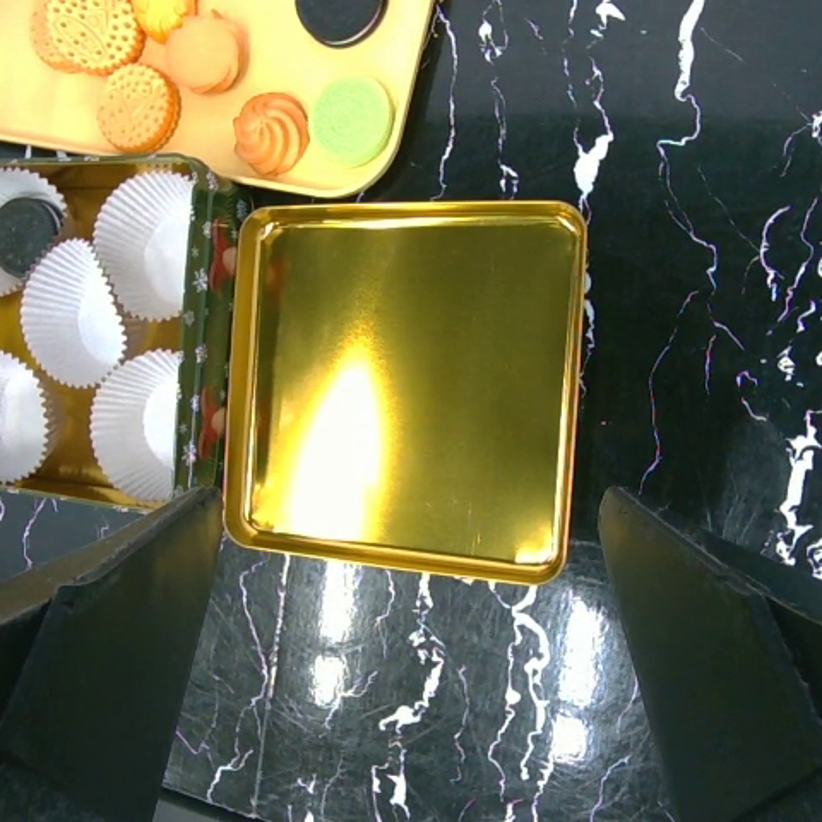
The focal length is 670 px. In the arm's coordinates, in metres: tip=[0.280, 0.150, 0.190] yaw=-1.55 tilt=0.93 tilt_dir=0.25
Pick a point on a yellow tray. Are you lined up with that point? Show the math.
Yellow tray: at (406, 338)
Spot straight below the gripper: (520, 468)
Offset right in the image ≈ -0.055 m
Offset up in the image ≈ 0.064 m
Image right, in the arm's axes = (cos(yaw), sin(yaw)) = (cos(-1.55), sin(-1.55)) = (0.021, -1.000)
Image up, in the arm's axes = (-sin(yaw), cos(yaw)) = (1.000, 0.021)
Move = offset right × image right + offset up × image up = -0.055 × (0.021, -1.000) + 0.064 × (1.000, 0.021) = (0.063, 0.056) m
Target = tip + move = (0.280, 0.150) + (0.063, 0.056) = (0.343, 0.206) m
Distance to move = √(0.063² + 0.056²) = 0.084 m
Lined up (within 0.02 m)? 0.084 ≥ 0.02, so no
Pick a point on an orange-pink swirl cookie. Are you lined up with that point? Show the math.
Orange-pink swirl cookie: at (269, 124)
Spot straight below the gripper: (520, 468)
Offset right in the image ≈ -0.120 m
Offset up in the image ≈ 0.173 m
Image right, in the arm's axes = (cos(yaw), sin(yaw)) = (cos(-1.55), sin(-1.55)) = (0.021, -1.000)
Image up, in the arm's axes = (-sin(yaw), cos(yaw)) = (1.000, 0.021)
Move = offset right × image right + offset up × image up = -0.120 × (0.021, -1.000) + 0.173 × (1.000, 0.021) = (0.170, 0.124) m
Target = tip + move = (0.280, 0.150) + (0.170, 0.124) = (0.450, 0.274) m
Distance to move = √(0.170² + 0.124²) = 0.210 m
Lined up (within 0.02 m)? 0.210 ≥ 0.02, so no
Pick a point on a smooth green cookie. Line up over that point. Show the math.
Smooth green cookie: at (353, 112)
Spot straight below the gripper: (520, 468)
Offset right in the image ≈ -0.077 m
Offset up in the image ≈ 0.175 m
Image right, in the arm's axes = (cos(yaw), sin(yaw)) = (cos(-1.55), sin(-1.55)) = (0.021, -1.000)
Image up, in the arm's axes = (-sin(yaw), cos(yaw)) = (1.000, 0.021)
Move = offset right × image right + offset up × image up = -0.077 × (0.021, -1.000) + 0.175 × (1.000, 0.021) = (0.173, 0.081) m
Target = tip + move = (0.280, 0.150) + (0.173, 0.081) = (0.453, 0.231) m
Distance to move = √(0.173² + 0.081²) = 0.191 m
Lined up already (within 0.02 m)? 0.191 ≥ 0.02, so no
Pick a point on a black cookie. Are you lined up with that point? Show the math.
Black cookie: at (26, 223)
Spot straight below the gripper: (520, 468)
Offset right in the image ≈ -0.257 m
Offset up in the image ≈ 0.131 m
Image right, in the arm's axes = (cos(yaw), sin(yaw)) = (cos(-1.55), sin(-1.55)) = (0.021, -1.000)
Image up, in the arm's axes = (-sin(yaw), cos(yaw)) = (1.000, 0.021)
Move = offset right × image right + offset up × image up = -0.257 × (0.021, -1.000) + 0.131 × (1.000, 0.021) = (0.126, 0.260) m
Target = tip + move = (0.280, 0.150) + (0.126, 0.260) = (0.406, 0.410) m
Distance to move = √(0.126² + 0.260²) = 0.289 m
Lined up (within 0.02 m)? 0.289 ≥ 0.02, so no
